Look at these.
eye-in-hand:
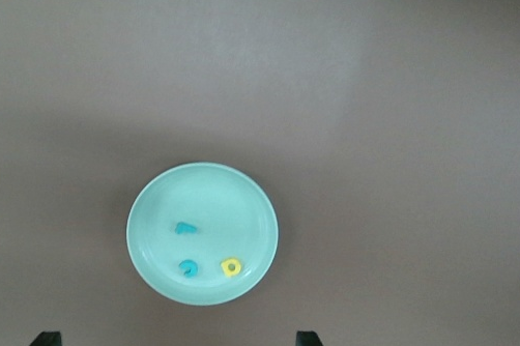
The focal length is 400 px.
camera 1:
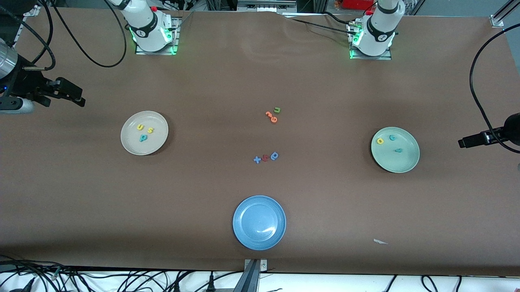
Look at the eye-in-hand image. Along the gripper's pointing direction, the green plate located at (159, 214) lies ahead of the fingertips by 377 millimeters.
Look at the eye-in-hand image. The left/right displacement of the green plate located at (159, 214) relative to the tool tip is 51 millimeters left.
